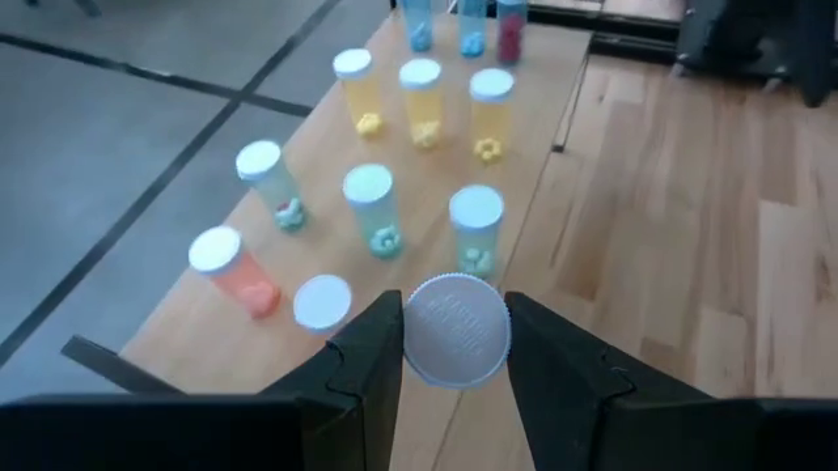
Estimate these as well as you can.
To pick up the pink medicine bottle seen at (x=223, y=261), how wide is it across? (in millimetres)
Approximately 24 mm.
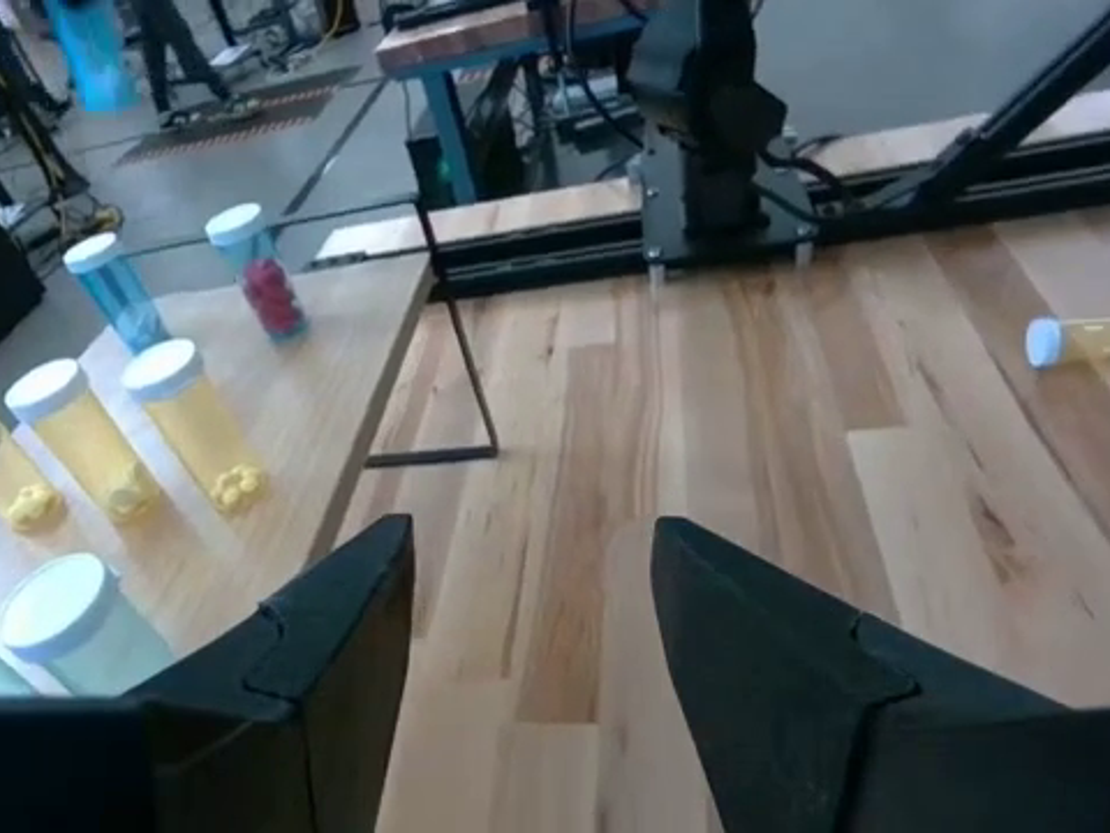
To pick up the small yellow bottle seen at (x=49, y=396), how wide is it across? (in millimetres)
Approximately 23 mm.
